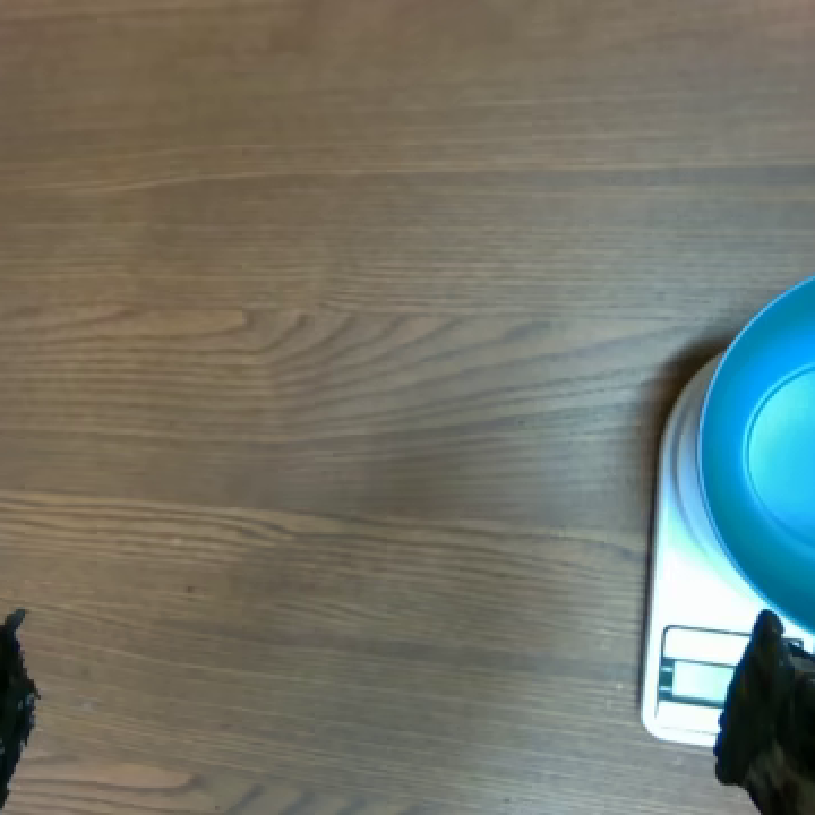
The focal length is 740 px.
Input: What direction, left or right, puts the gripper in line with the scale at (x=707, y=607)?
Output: right
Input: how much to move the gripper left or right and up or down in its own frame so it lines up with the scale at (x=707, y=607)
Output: right 165 millimetres, then down 188 millimetres
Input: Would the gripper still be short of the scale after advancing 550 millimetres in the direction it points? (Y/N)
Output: N
